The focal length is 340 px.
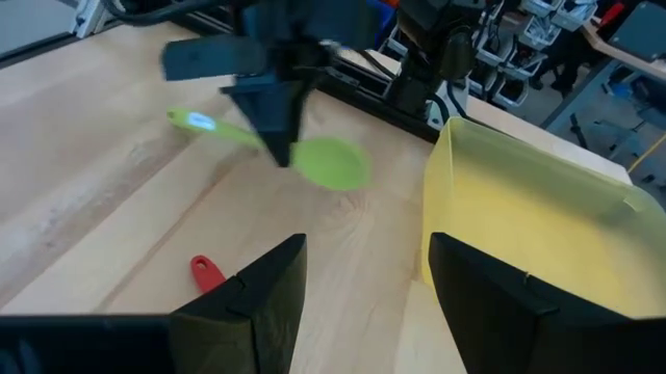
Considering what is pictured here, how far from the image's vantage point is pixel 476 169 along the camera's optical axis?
0.398m

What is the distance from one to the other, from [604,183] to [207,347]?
468 mm

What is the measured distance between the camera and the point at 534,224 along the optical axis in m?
0.382

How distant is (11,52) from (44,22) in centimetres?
6.6

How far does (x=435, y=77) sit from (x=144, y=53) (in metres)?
0.339

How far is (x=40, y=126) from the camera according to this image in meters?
0.281

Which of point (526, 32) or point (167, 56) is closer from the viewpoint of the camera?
point (167, 56)

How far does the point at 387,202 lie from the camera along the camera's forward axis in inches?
13.43

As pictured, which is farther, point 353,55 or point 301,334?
point 353,55

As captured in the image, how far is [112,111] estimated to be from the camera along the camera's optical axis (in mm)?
315

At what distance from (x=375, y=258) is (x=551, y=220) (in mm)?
245

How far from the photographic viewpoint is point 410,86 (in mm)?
406

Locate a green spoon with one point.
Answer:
(333, 164)

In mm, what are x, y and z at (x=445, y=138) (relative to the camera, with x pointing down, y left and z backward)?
(-51, -112, -342)

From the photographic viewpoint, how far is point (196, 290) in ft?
0.756

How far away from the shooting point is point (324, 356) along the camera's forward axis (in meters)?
0.226

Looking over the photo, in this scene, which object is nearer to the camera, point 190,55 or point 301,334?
point 190,55

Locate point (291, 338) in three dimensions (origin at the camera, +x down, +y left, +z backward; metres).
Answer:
(0.038, 0.011, -0.086)
